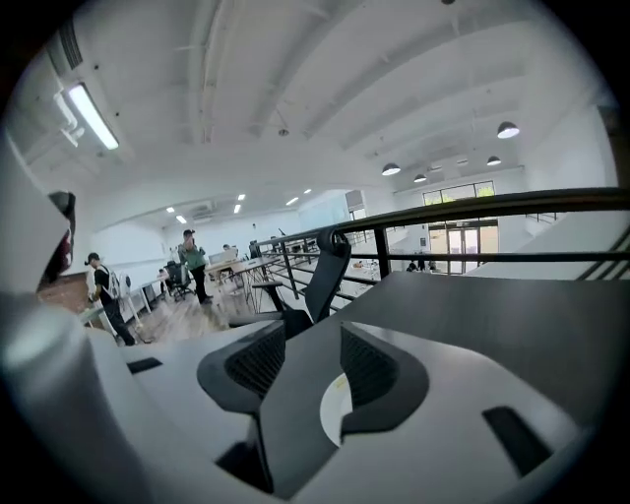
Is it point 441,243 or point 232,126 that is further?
point 441,243

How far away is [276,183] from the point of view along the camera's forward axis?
3.618 meters

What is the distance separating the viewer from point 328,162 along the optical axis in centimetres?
446.2

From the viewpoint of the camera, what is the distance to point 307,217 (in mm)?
6440

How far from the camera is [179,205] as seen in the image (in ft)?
7.997

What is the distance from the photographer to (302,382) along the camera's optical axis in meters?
0.200

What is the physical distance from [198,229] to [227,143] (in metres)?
5.262

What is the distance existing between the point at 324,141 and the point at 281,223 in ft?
12.938

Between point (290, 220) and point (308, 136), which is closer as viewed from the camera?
point (308, 136)

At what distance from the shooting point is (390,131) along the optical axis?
3716mm

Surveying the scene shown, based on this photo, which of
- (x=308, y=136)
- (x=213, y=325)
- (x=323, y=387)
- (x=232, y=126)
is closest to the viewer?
(x=323, y=387)

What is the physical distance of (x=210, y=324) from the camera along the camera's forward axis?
73.18 inches

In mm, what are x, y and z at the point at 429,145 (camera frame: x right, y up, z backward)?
(4368, 4032, -4038)

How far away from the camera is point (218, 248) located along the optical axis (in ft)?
21.917

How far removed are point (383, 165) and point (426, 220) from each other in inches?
282.63

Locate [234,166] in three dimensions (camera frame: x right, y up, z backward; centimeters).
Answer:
(-188.4, 202.2, -300.9)

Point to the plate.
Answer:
[333, 418]

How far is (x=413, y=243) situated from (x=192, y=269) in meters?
9.777
